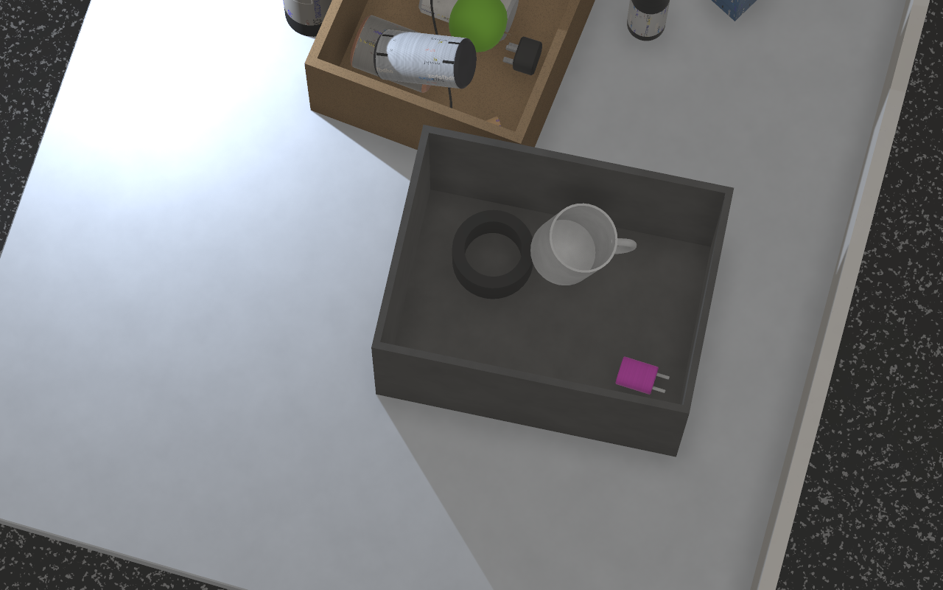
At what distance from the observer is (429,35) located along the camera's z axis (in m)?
3.787

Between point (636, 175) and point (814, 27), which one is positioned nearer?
point (636, 175)

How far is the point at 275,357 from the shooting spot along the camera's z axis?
12.487 feet

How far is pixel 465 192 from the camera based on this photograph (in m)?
3.856

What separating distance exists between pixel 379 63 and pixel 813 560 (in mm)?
1294

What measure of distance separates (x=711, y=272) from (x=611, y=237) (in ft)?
0.575

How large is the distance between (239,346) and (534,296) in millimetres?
395

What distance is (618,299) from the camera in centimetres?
382.9

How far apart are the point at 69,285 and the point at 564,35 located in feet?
2.401

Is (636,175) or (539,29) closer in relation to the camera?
(636,175)

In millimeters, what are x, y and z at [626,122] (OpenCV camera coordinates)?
(209, -232, 3906)

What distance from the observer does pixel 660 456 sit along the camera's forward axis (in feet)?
12.367

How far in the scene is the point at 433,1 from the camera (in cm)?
389.2

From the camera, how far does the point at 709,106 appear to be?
3.913m

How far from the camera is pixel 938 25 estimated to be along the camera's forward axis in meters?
4.905

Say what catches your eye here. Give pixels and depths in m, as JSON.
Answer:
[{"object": "charger", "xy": [524, 55], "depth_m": 3.888}]

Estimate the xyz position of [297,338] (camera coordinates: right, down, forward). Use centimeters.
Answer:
(-22.9, 5.8, 381.4)
